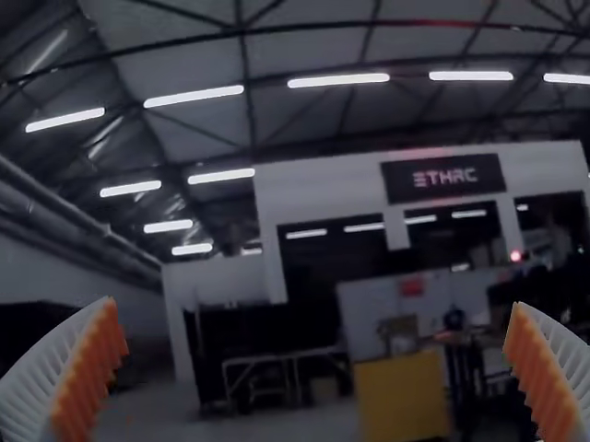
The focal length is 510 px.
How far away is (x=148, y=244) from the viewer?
16.484 ft

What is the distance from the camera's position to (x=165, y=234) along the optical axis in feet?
16.484
